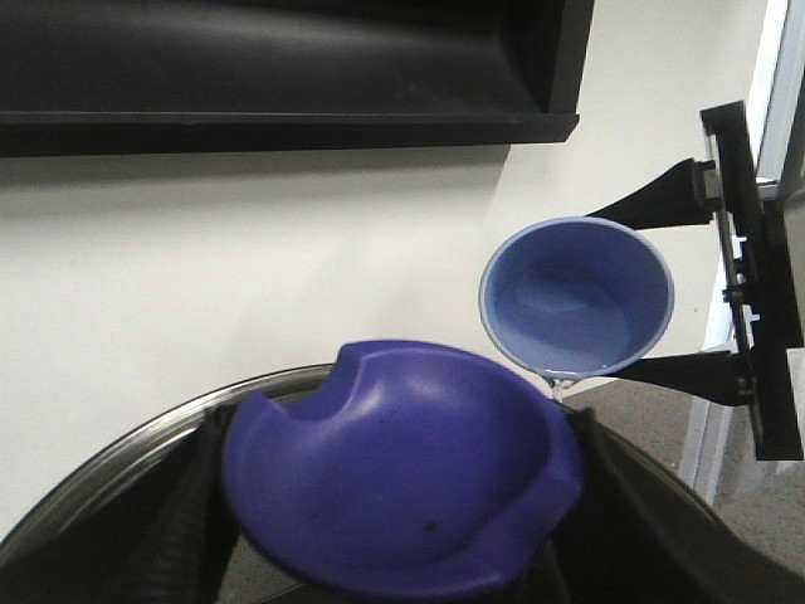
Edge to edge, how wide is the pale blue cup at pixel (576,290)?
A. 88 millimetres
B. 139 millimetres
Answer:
A
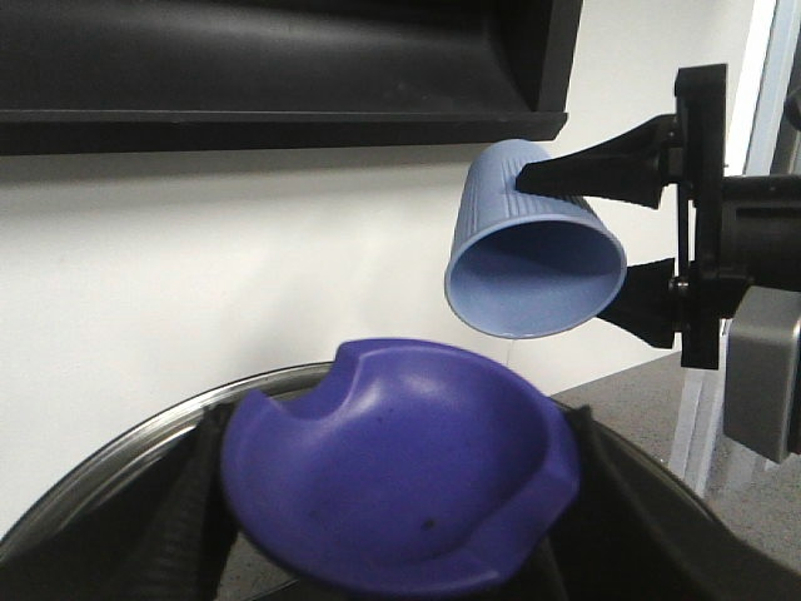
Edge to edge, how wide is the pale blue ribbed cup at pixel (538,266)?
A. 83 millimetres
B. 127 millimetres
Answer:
A
